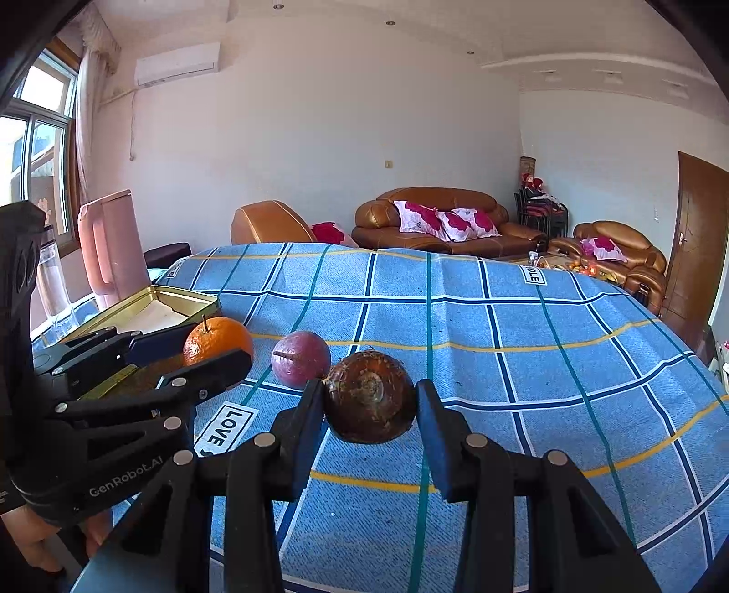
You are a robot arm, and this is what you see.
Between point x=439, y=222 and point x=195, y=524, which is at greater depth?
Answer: Point x=439, y=222
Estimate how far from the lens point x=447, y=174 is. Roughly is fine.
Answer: 3.0 m
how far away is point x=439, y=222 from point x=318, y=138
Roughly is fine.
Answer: 1.4 m
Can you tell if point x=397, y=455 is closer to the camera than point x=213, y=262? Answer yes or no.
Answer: Yes
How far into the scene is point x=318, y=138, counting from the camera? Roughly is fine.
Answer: 2.2 m
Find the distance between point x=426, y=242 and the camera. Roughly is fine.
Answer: 2.1 m
